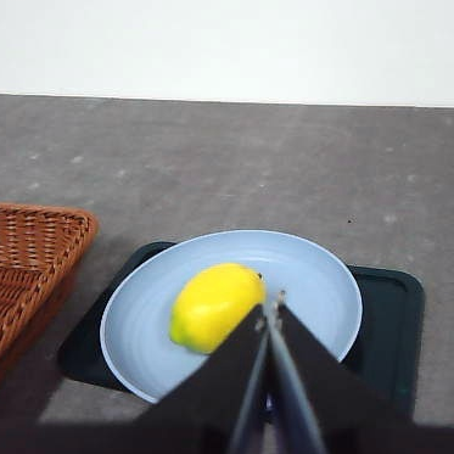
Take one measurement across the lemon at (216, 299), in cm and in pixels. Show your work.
Actual span: about 7.5 cm
Edges: (174, 341), (249, 268)
Span in the image = sqrt((249 - 174)^2 + (341 - 268)^2) = 105 px
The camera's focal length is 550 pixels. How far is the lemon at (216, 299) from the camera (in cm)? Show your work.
Distance from the camera = focal length * actual span / span in the image = 550 * 7.5 / 105 = 39.3 cm
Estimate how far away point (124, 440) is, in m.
0.056
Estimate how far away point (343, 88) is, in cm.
75.7
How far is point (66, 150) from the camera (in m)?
0.720
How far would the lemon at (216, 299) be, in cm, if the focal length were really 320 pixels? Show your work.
Distance from the camera = focal length * actual span / span in the image = 320 * 7.5 / 105 = 22.9 cm
